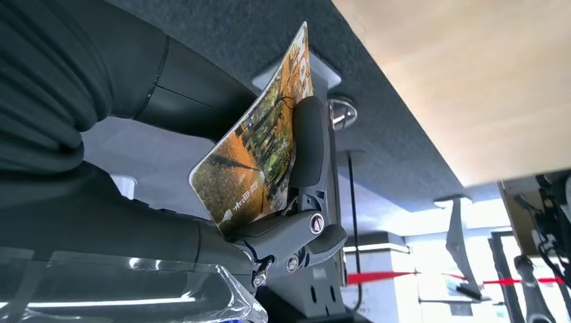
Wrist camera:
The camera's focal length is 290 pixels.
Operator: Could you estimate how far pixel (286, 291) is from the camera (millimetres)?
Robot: It's roughly 901 mm from the lens.
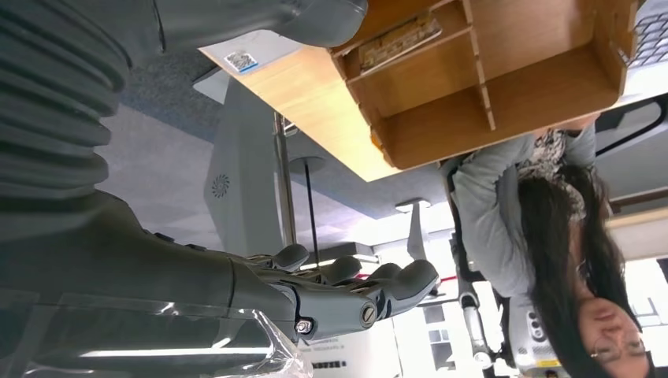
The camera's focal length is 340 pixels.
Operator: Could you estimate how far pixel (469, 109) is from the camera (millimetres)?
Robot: It's roughly 319 mm from the lens.
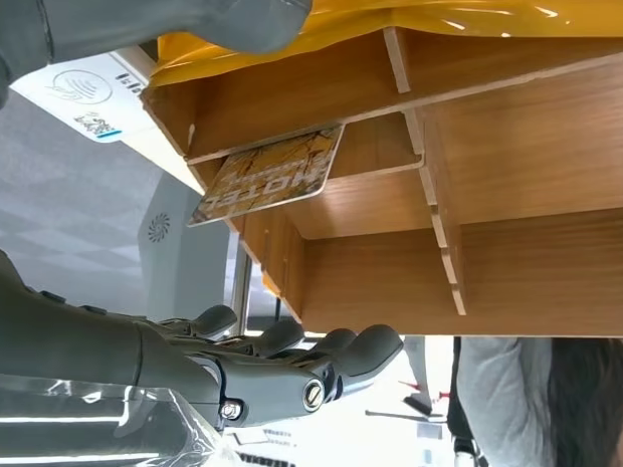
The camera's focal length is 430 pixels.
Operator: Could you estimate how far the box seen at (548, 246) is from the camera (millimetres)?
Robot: It's roughly 232 mm from the lens.
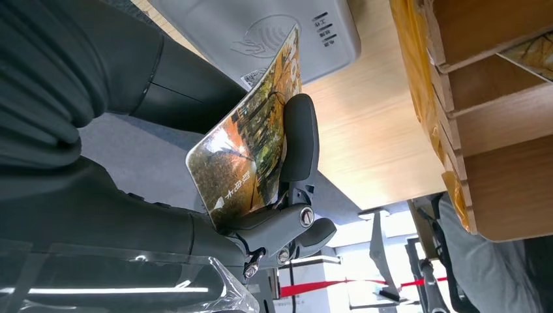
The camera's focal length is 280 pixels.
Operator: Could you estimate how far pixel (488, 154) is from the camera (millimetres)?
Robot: It's roughly 208 mm from the lens.
